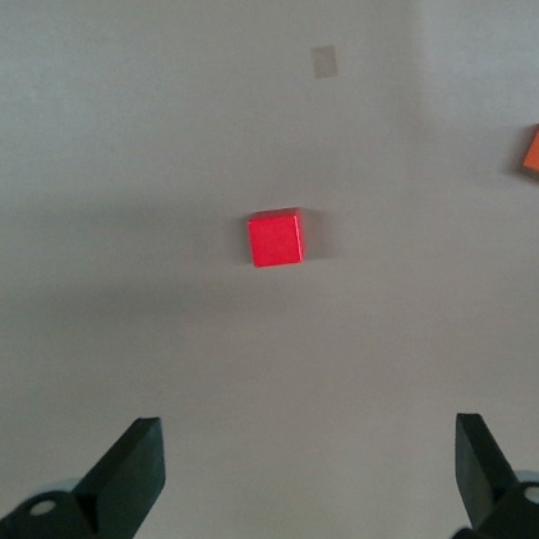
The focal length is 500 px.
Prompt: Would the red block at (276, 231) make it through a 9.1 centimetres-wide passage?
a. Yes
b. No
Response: a

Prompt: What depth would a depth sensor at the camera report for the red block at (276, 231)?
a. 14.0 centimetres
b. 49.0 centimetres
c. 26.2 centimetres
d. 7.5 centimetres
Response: b

